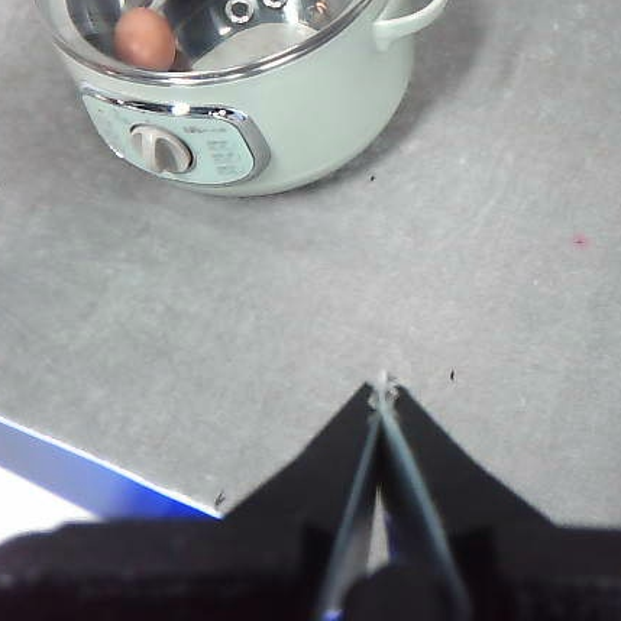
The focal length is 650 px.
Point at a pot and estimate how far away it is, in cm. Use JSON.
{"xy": [294, 23], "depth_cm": 53.0}
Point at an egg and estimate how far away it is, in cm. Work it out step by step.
Position in the image: (142, 38)
Edges: (115, 39), (174, 39)
Apparent size = 174 - 115 = 59 px
Actual size ≈ 4.0 cm
Depth = focal length * actual size / apparent size = 650 * 4.0 / 59 = 44.1 cm
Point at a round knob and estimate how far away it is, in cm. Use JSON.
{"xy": [162, 151], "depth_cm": 40.5}
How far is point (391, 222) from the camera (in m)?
0.47
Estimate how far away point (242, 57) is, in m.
0.52
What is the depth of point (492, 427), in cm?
40.3
